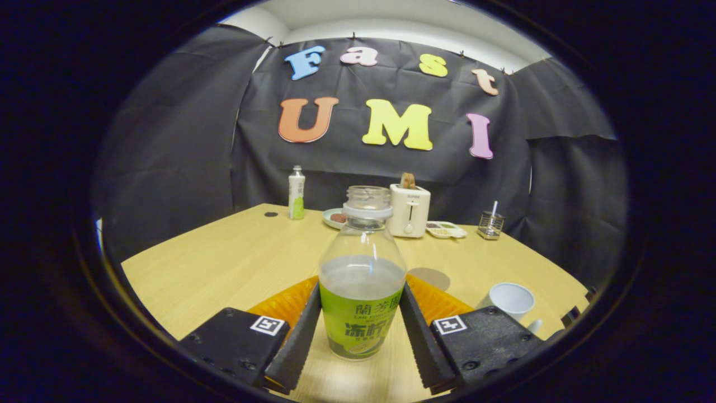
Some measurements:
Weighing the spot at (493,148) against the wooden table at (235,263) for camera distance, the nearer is the wooden table at (235,263).
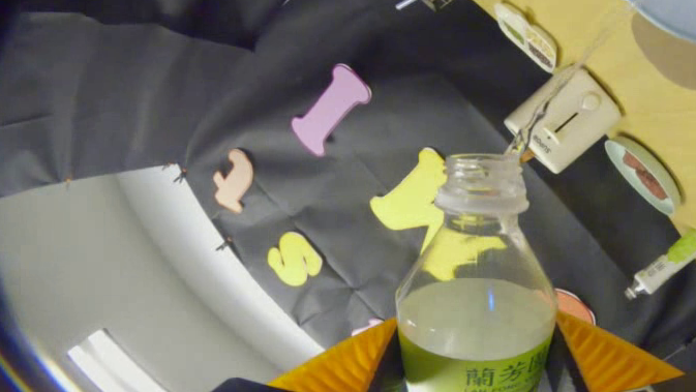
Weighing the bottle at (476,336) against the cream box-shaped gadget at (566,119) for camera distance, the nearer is the bottle.
